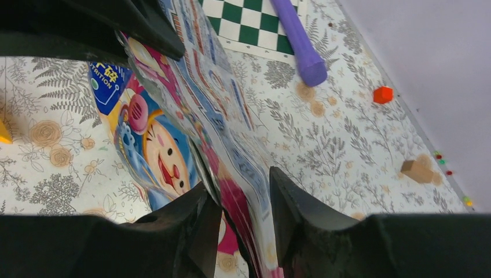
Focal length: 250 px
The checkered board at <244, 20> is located four hundred four millimetres from the end effector's fingertips.
